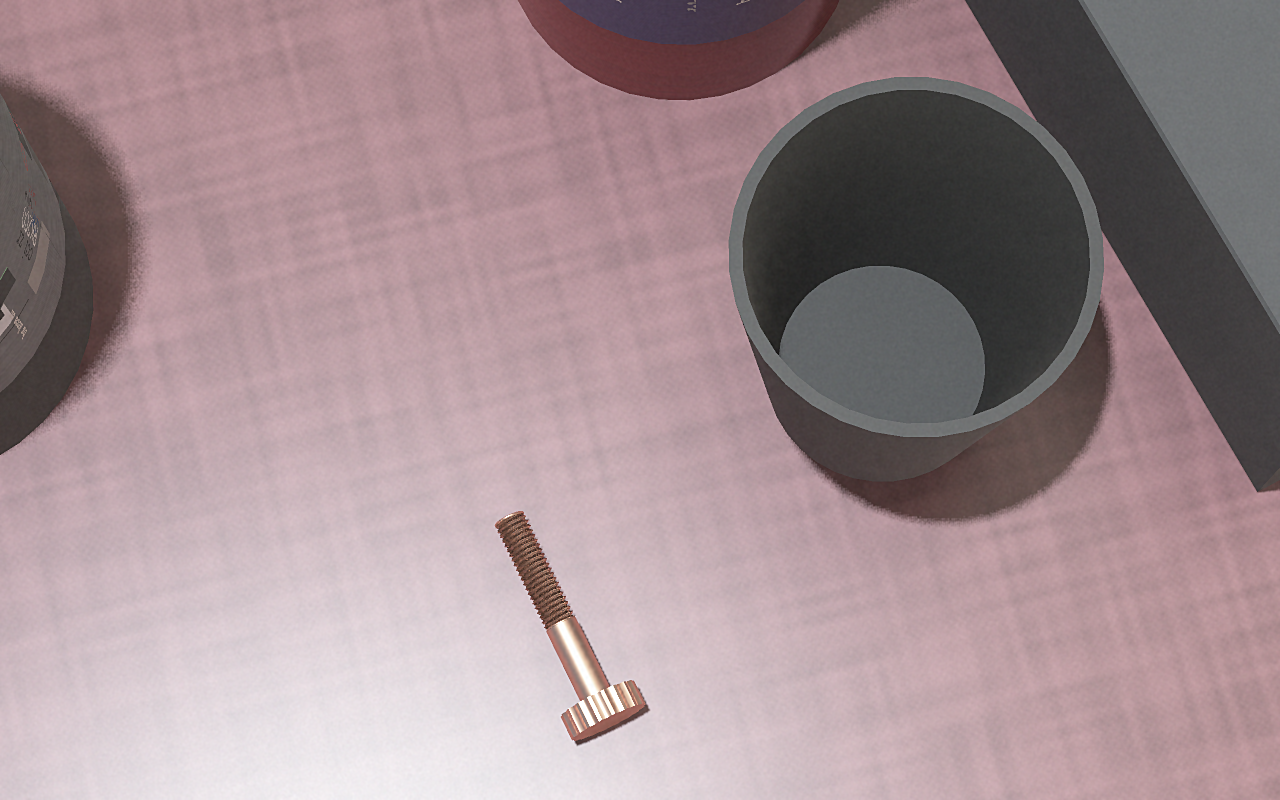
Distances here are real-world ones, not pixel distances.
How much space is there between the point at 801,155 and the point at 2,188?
0.172 m

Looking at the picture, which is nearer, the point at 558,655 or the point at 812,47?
the point at 558,655

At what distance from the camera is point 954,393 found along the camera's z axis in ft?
2.505

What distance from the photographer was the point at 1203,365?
752mm

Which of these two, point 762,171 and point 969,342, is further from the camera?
point 969,342

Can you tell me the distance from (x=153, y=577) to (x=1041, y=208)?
0.229 m

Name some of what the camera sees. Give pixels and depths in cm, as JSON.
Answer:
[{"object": "bolt", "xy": [567, 638], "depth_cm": 74.0}]

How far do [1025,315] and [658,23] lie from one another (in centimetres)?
10.9

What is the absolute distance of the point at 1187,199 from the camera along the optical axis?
70.3 centimetres

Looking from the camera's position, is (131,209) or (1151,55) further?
(131,209)

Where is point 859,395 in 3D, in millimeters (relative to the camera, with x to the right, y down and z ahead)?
(53, -1, 763)

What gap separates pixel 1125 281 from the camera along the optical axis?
77.5cm

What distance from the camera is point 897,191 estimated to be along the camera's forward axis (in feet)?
2.398

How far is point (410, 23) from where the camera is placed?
790 millimetres

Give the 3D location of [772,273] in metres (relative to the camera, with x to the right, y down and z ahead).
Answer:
(0.031, -0.029, 0.728)

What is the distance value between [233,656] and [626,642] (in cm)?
9.4

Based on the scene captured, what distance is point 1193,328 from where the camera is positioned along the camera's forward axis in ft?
2.446

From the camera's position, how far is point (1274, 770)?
0.746m
